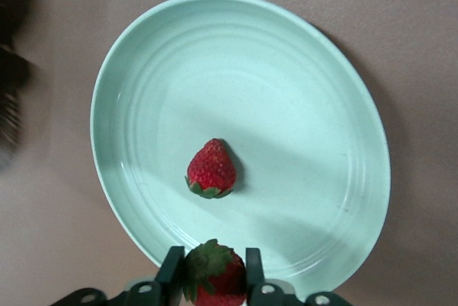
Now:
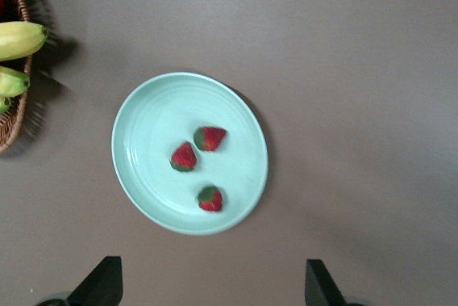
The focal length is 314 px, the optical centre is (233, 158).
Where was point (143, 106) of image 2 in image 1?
[135, 81]
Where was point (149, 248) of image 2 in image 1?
out of view
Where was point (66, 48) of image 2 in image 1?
out of view
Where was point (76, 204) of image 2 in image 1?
[77, 237]
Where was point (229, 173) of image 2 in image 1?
[302, 197]
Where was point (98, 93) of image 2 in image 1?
[75, 68]
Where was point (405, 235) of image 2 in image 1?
out of view
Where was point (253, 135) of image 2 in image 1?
[353, 118]
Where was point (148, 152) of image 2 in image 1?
[157, 160]
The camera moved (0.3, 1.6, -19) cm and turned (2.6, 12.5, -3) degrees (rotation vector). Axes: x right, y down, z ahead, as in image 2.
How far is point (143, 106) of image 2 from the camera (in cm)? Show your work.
Same point in image 1: (135, 81)
Lens distortion: small
Without the rotation = (135, 81) rotated by (-2.6, -12.5, 3) degrees = (59, 82)
Parallax in x = 59 - 143 = -84 px
Pixels from centre = 59 - 233 = -174 px
Depth = (focal length · move right - pixels from centre · move ahead) / parallax = (314 · 0.3 - (-174) · (-19)) / (-84) = (94.2 - 3306) / (-84) = -3211.8 / (-84) = 38.2 cm
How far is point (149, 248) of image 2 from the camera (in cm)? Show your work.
Same point in image 1: out of view, so can't triangulate
Depth by eye ≈ 45.1 cm
